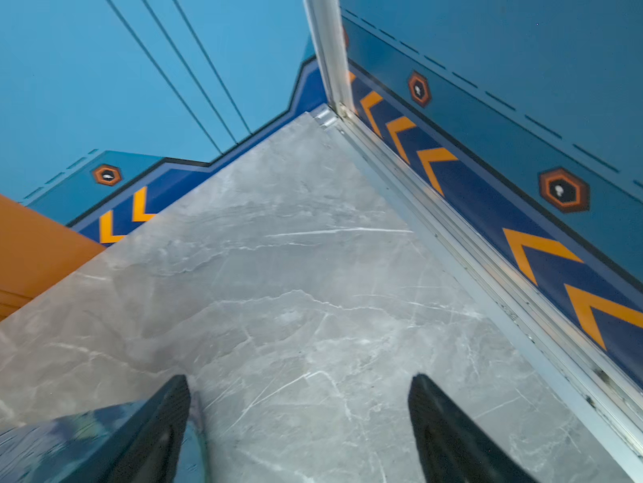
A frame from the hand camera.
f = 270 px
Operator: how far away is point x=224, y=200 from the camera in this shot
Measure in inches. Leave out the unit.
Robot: 20.1
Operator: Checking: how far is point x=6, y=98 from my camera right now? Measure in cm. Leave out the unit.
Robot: 32.6
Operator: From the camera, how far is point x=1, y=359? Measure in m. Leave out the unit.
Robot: 0.483
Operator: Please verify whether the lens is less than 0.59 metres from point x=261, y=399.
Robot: Yes.
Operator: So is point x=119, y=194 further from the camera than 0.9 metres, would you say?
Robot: No.
